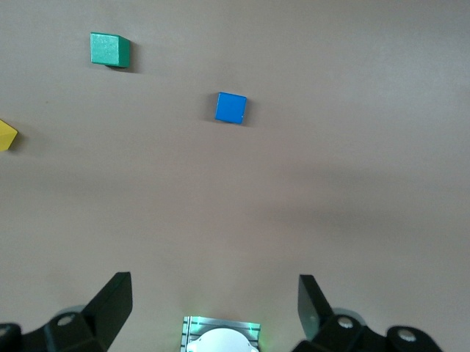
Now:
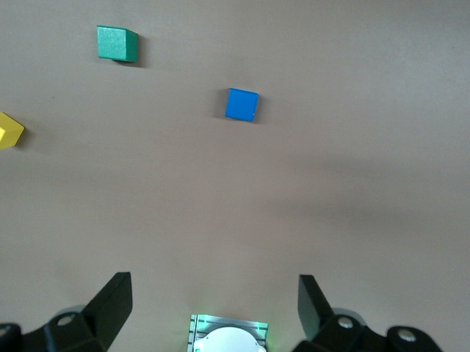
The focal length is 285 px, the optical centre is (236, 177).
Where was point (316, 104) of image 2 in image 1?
[302, 107]
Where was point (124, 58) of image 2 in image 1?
[117, 63]
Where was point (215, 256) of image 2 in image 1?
[207, 257]
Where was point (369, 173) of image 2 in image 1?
[354, 173]
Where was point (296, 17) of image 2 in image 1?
[281, 24]
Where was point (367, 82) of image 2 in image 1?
[350, 86]
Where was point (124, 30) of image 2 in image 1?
[117, 37]
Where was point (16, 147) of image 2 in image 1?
[9, 151]
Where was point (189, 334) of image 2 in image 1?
[181, 337]
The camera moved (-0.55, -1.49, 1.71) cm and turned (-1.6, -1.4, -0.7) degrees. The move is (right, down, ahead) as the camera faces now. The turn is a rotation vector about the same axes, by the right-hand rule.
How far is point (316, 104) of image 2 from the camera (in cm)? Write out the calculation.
Same point in image 1: (302, 107)
Lens distortion: small
Without the rotation = (302, 107) rotated by (1.6, 1.4, 0.7) degrees = (311, 99)
Parallax in x = 311 - 316 = -5 px, too small to triangulate
Depth by eye ≈ 54.1 cm
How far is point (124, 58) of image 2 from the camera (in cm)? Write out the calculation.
Same point in image 1: (117, 63)
Lens distortion: small
Without the rotation = (117, 63) rotated by (1.6, 1.4, 0.7) degrees = (125, 53)
Parallax in y = 53 - 58 = -5 px, too small to triangulate
Depth by eye ≈ 47.2 cm
